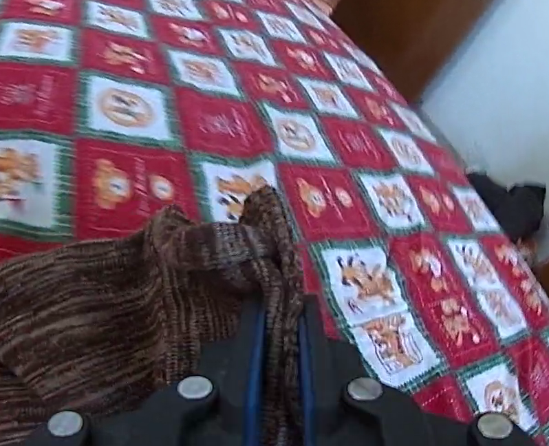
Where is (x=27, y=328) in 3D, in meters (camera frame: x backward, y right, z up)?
(-0.121, -0.083, -0.036)

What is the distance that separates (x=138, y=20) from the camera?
468 mm

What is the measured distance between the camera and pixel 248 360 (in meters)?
0.087

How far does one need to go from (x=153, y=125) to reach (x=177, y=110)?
1.50 inches

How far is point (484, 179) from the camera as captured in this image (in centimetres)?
165.4

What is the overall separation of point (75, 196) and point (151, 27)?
0.997 ft

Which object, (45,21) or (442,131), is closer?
(45,21)

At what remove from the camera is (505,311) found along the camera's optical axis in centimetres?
42.2

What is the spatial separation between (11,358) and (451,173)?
0.616 meters

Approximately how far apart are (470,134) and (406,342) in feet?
6.684

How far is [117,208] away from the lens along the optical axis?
0.280 meters

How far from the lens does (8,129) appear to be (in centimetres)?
26.7

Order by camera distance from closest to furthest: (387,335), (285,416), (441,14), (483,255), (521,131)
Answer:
1. (285,416)
2. (387,335)
3. (483,255)
4. (521,131)
5. (441,14)

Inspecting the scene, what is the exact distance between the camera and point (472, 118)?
6.649 feet

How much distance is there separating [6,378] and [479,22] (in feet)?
8.012

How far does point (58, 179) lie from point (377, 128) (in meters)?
0.432

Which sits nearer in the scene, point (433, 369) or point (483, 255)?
point (433, 369)

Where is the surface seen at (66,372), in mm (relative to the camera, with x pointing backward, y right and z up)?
(-121, -69, -50)

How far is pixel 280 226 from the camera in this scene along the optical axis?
12.6 cm

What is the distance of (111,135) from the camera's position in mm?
316

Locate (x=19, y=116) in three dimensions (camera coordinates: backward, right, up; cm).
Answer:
(-27.9, -20.1, 8.0)

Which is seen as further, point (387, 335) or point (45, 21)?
point (45, 21)

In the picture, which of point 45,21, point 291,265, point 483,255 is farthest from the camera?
point 483,255
